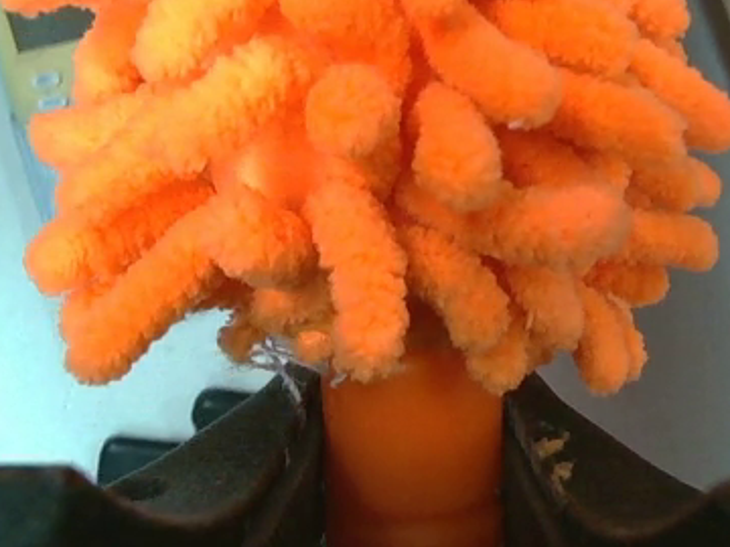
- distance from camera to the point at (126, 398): 13.0 inches
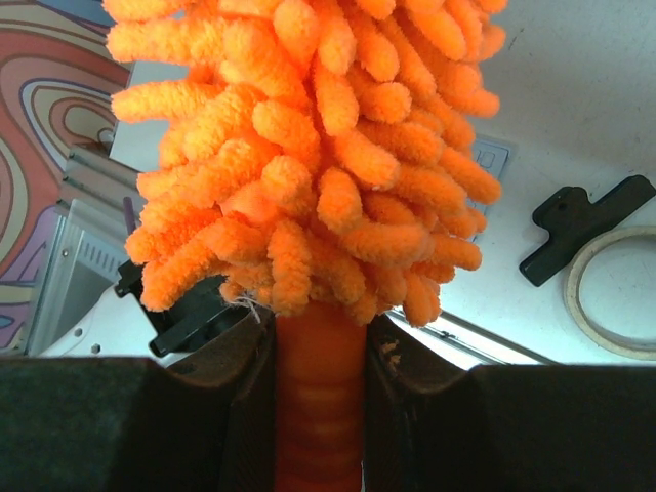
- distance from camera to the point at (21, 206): 18.6 inches
